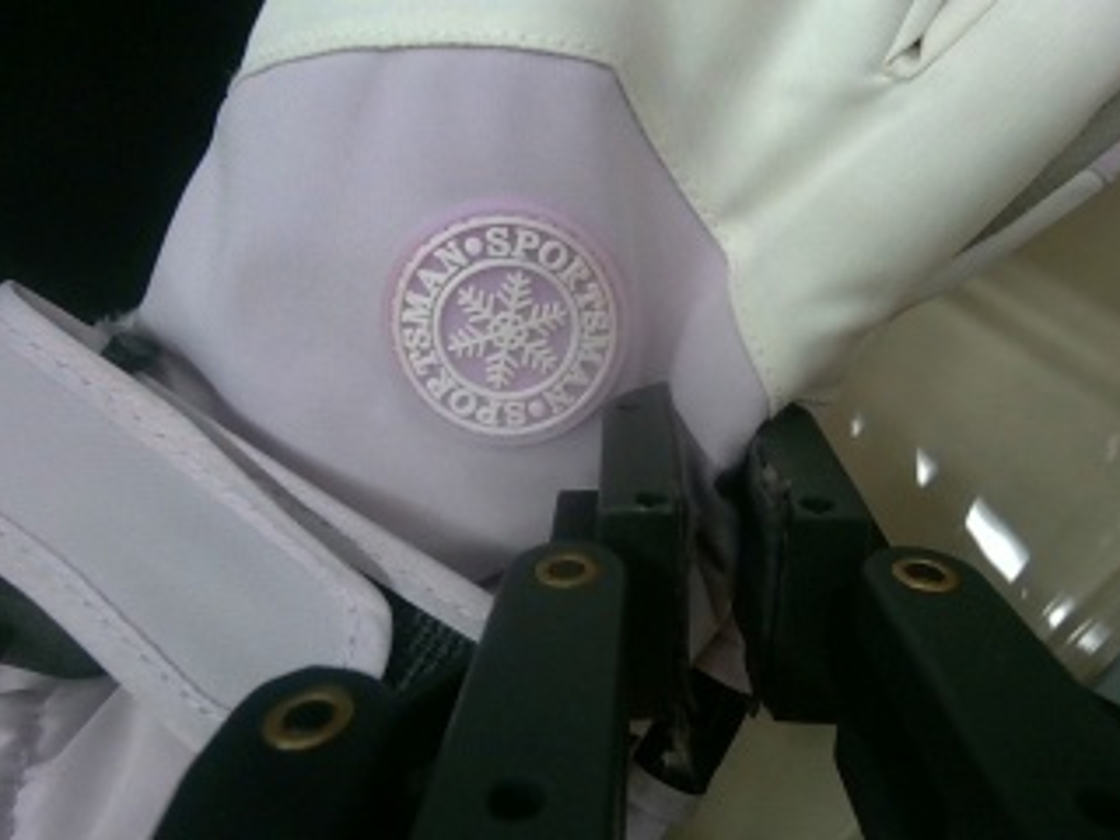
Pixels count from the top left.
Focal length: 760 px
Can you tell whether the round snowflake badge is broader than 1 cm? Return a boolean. true
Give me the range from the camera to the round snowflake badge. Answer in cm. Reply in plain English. The camera is 9.3 cm from the round snowflake badge.
